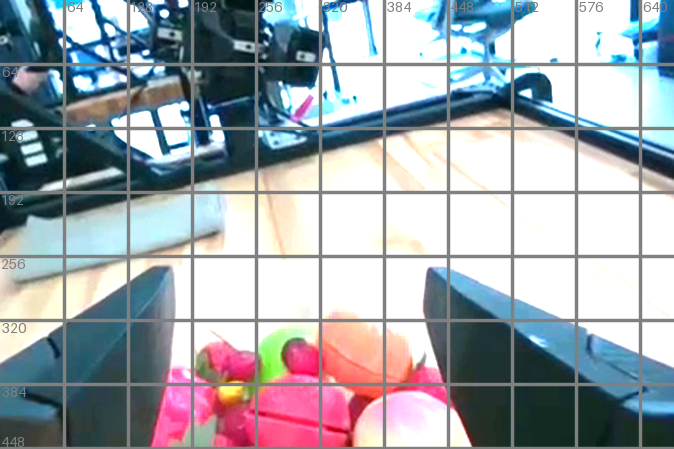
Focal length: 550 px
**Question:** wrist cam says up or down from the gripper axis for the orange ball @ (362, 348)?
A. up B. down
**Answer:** B

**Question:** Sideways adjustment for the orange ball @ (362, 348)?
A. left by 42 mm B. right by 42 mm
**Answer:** B

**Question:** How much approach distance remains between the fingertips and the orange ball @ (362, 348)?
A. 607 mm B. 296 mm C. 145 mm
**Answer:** C

